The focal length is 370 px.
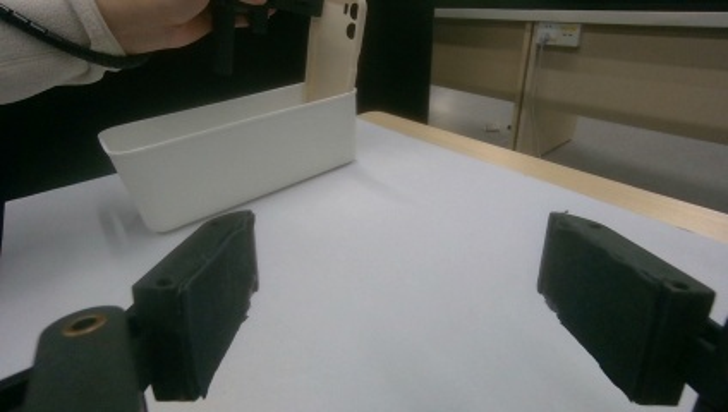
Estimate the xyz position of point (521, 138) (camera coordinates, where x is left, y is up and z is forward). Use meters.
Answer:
(-0.768, 0.335, 1.800)

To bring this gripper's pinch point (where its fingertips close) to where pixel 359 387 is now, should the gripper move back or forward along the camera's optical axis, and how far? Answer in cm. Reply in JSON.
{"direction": "forward", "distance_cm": 11.1}

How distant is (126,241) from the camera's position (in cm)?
37.6

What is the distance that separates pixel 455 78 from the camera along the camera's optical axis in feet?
6.309

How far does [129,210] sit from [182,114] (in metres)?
0.128

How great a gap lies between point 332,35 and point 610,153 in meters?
2.052

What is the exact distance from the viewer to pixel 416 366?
23.2 centimetres

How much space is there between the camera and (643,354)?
7.0 cm

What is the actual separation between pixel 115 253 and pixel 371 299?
0.851 feet

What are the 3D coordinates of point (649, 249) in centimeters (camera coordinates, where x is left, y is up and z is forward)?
(-24.2, -3.6, 31.1)

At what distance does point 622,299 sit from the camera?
7.4cm

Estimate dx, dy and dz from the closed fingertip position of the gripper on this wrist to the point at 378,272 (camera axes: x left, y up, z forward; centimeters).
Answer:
(-0.4, -4.6, 19.8)

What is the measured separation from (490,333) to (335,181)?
0.266 metres

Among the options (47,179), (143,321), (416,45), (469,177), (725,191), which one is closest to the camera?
(143,321)

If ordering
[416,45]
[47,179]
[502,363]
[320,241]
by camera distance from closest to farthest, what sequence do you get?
[502,363] → [320,241] → [47,179] → [416,45]

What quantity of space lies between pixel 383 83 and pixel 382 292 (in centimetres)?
112.2

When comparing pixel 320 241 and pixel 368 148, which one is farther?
pixel 368 148

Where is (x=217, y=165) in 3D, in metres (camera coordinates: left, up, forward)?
(0.148, 0.042, 0.379)

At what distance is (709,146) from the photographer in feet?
6.426

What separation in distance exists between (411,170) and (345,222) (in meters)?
0.134

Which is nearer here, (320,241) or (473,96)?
(320,241)

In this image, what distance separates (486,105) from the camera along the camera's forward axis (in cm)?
271.4

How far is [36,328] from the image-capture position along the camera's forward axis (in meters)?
0.282

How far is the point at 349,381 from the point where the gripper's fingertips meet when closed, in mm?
152

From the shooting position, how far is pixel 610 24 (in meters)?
1.346

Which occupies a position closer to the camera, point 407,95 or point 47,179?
point 47,179

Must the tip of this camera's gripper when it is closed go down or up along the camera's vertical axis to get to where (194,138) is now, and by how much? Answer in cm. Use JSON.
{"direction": "up", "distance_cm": 7.4}
